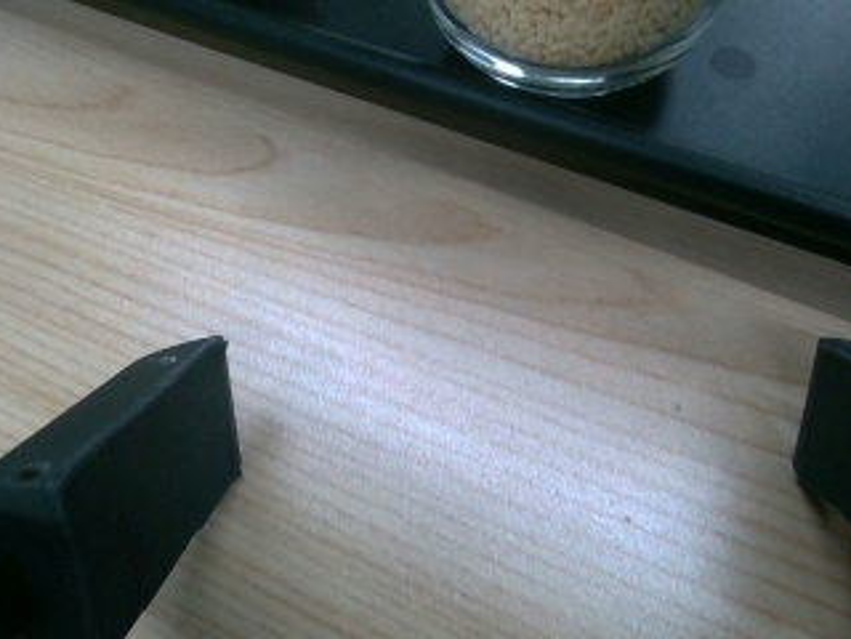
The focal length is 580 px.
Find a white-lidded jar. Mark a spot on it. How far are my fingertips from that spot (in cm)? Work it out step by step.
Where the fingertips would meet: pixel (512, 352), depth: about 11.2 cm
White-lidded jar: pixel (559, 46), depth: about 9.9 cm
Forward = object depth - fingertip depth = 9.9 - 11.2 = -1.3 cm
Right of the fingertips: about 0.7 cm
Down from the fingertips: about -5.3 cm
Total distance = sqrt(forward^2 + right^2 + down^2) = sqrt((-1.3)^2 + 0.7^2 + (-5.3)^2) = 5.5 cm
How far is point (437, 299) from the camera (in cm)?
10.9
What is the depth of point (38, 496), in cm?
5.1
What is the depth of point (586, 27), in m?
0.096
